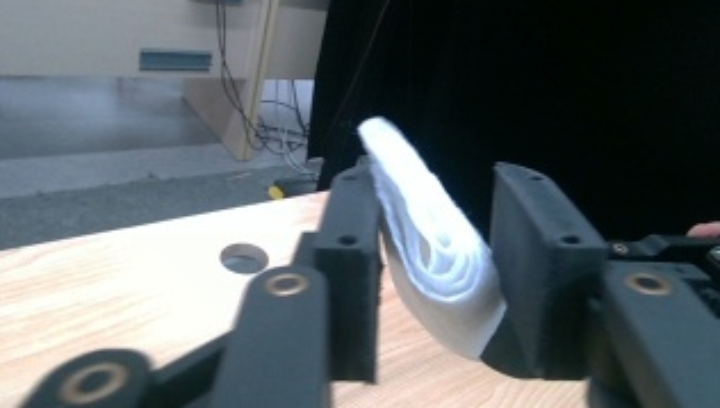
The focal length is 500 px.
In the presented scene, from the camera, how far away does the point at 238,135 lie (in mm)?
1796

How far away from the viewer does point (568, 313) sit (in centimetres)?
7.7

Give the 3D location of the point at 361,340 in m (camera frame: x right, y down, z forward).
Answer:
(0.000, 0.022, 0.081)

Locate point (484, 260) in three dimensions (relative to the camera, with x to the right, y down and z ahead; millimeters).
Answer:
(27, 12, 107)

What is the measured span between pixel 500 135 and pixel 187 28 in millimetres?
958

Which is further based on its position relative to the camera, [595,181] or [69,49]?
[69,49]

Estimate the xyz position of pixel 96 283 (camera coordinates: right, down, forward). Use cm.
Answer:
(-22.9, 6.9, 44.7)

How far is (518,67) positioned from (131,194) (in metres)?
1.167

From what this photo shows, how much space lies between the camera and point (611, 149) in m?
1.103

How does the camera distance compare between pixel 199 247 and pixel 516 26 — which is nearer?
pixel 199 247

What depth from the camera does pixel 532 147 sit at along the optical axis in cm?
126.9

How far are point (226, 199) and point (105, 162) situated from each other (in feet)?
1.272

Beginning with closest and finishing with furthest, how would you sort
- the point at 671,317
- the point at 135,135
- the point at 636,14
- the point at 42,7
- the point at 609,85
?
the point at 671,317
the point at 636,14
the point at 609,85
the point at 42,7
the point at 135,135

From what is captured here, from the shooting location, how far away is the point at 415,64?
1.476 metres

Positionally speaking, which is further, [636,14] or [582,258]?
[636,14]

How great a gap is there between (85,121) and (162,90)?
17.11 inches

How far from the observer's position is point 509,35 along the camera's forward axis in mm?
1260

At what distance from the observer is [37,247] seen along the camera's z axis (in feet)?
1.525

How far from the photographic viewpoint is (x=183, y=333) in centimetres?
42.6

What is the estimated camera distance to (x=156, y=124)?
1866mm

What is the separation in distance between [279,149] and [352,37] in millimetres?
649

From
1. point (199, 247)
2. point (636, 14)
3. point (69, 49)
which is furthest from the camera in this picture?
point (69, 49)

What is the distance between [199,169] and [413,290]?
1682 millimetres
